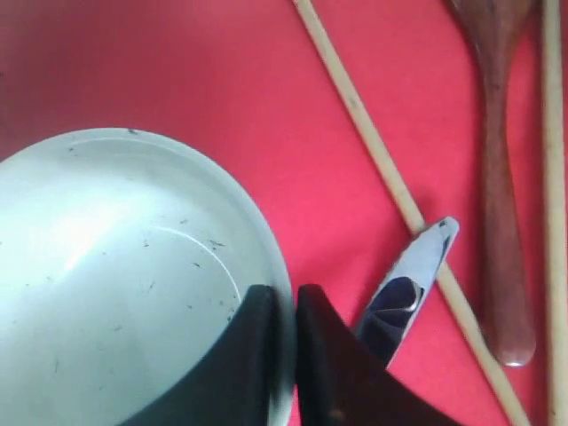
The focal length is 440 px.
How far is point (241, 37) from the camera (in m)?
0.20
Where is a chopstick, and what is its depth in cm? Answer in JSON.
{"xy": [373, 141], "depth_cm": 17.8}
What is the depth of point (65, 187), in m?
0.13
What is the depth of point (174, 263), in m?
0.14
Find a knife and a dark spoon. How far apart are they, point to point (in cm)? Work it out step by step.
Knife: at (413, 274), depth ≈ 16.1 cm
Dark spoon: at (496, 178), depth ≈ 16.7 cm
Difference across the image ≈ 4.8 cm
Depth difference = 16.7 − 16.1 = 0.6 cm
Total distance = √(difference across the image² + depth difference²) = √(4.8² + 0.6²) = 4.8 cm
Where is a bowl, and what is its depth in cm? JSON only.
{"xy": [106, 265], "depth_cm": 13.9}
